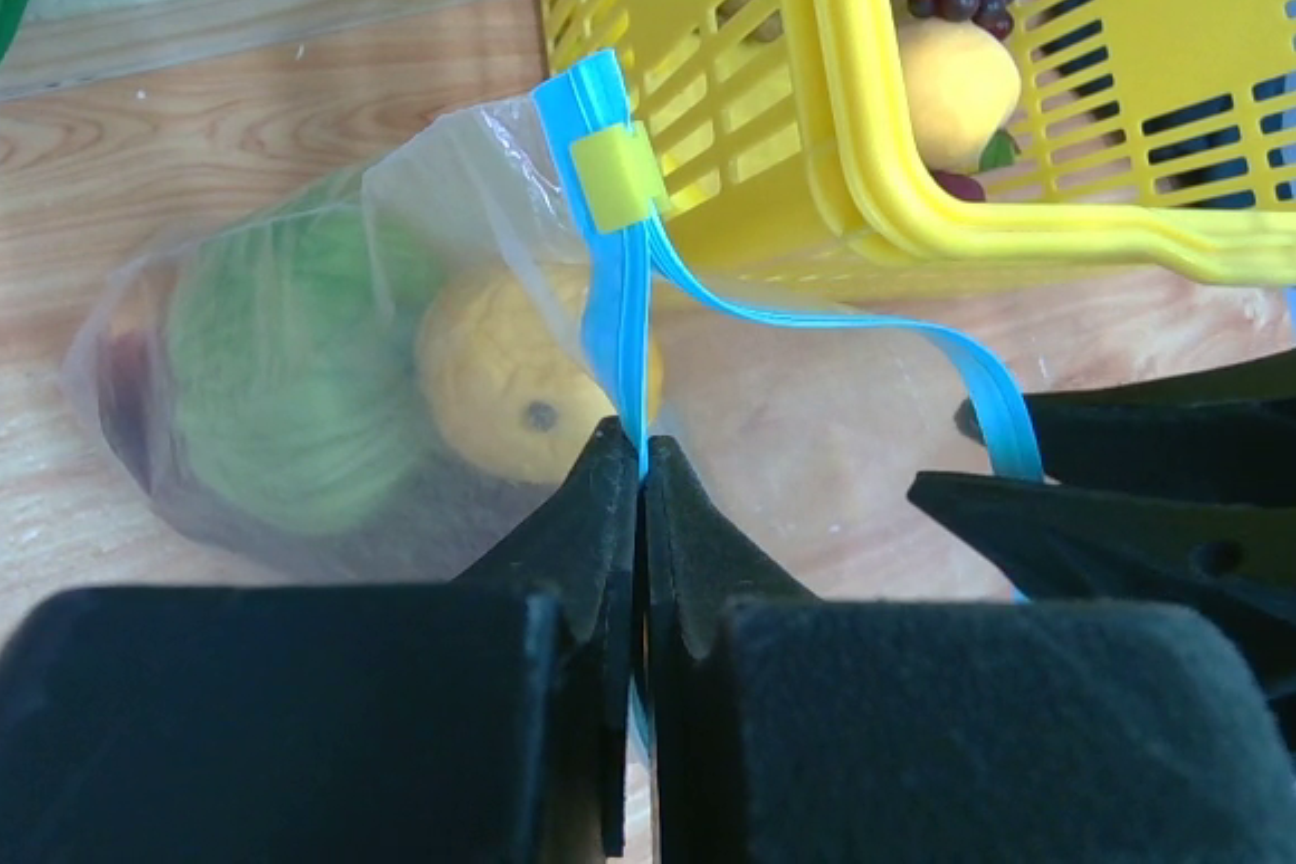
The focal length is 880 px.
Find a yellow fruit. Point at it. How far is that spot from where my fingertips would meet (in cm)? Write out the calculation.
Where the fingertips would meet: pixel (639, 444), depth ≈ 14.9 cm
Yellow fruit: pixel (959, 72), depth ≈ 42.8 cm
Forward = object depth - fingertip depth = 42.8 - 14.9 = 27.9 cm
Right of the fingertips ≈ 15.6 cm
Down from the fingertips ≈ -14.9 cm
Distance = sqrt(forward^2 + right^2 + down^2) = sqrt(27.9^2 + 15.6^2 + (-14.9)^2) = 35.3 cm
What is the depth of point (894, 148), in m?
0.175
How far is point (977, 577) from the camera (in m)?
0.483
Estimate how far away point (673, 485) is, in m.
0.113
